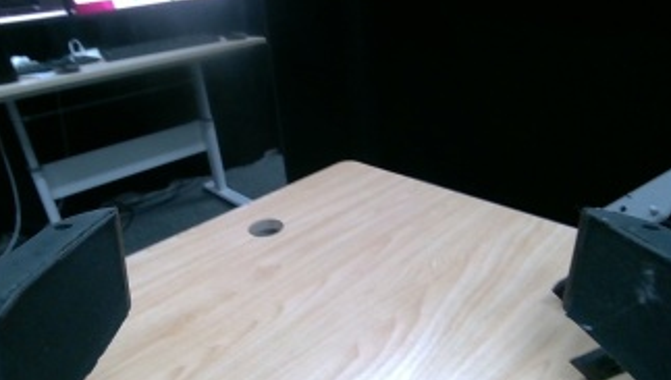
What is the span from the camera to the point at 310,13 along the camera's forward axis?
144.0 cm

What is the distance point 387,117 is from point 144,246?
1.093m

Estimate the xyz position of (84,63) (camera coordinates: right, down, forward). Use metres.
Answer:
(-0.859, -0.434, 1.479)

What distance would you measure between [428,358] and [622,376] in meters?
0.150

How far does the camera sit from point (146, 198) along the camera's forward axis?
218.3 cm

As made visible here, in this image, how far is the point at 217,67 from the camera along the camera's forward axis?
7.298ft

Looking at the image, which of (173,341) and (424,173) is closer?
(173,341)

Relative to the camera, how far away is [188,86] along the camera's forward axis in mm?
2086

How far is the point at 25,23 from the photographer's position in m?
1.473

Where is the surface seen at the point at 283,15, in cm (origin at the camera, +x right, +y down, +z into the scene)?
(-16.2, -53.6, 138.4)

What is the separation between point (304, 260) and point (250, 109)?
6.475ft

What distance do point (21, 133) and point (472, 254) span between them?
1.631 meters

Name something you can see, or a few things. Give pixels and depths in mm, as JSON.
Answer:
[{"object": "bare wooden table", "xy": [358, 300], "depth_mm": 480}]

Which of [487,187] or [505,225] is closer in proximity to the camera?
[505,225]

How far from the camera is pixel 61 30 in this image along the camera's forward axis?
159.8 centimetres

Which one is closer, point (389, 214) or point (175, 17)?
point (389, 214)

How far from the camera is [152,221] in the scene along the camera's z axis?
1.984 metres

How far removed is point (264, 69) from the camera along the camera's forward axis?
94.48 inches
